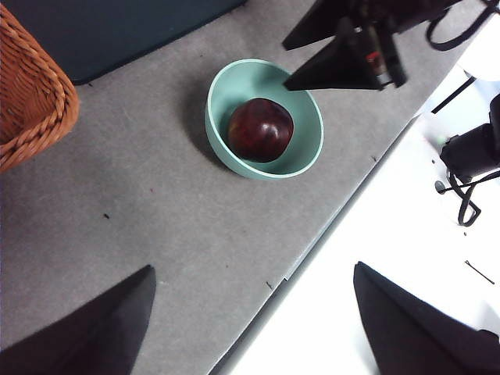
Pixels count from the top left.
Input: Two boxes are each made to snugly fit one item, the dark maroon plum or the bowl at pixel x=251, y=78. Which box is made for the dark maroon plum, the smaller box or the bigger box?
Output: The smaller box
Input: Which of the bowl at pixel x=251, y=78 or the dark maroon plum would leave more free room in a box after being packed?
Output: The dark maroon plum
